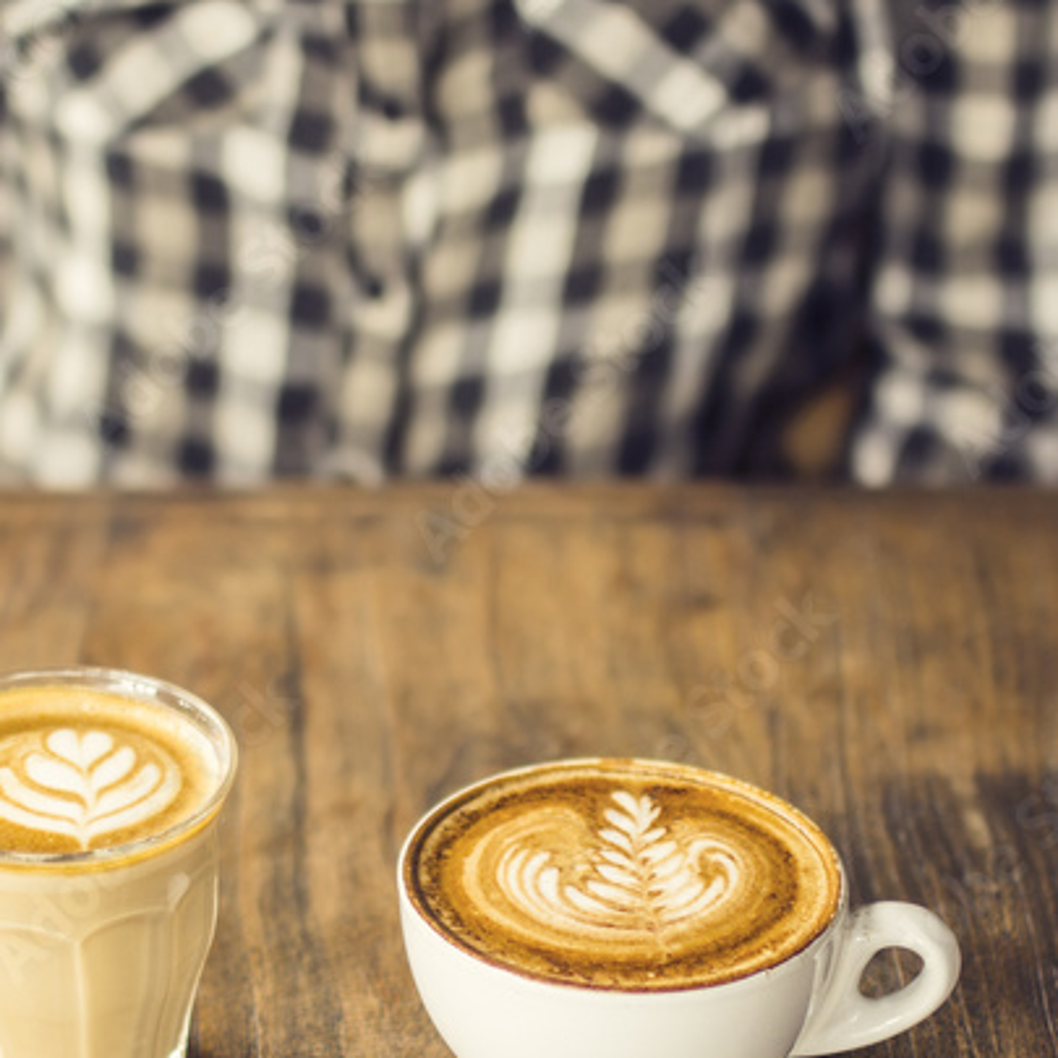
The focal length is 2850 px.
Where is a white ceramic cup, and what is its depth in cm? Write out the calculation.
Position in the image: (664, 1027)
Endpoints: (434, 1027), (957, 980)
Apparent size = √((957 - 434)² + (1027 - 980)²) = 525 px
Physical size ≈ 11.2 cm
Distance from the camera = focal length · physical size / apparent size = 2850 · 11.2 / 525 = 60.8 cm
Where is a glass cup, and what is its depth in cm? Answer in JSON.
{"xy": [58, 902], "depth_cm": 60.4}
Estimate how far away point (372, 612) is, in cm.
82.7
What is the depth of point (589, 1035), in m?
0.598
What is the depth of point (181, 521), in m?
0.871
